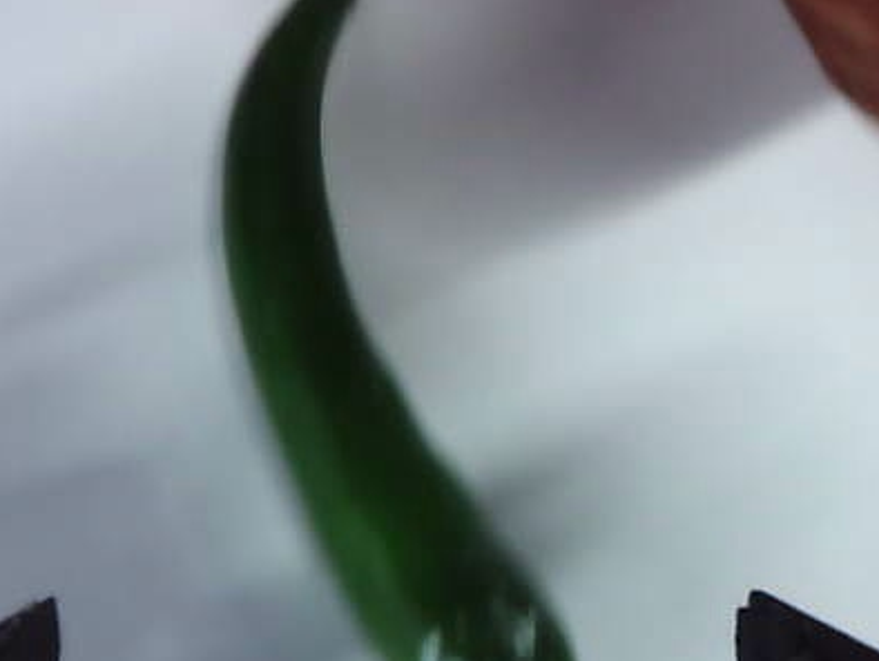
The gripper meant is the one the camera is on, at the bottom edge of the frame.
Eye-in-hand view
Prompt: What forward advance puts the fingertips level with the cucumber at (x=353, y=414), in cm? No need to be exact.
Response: 5cm

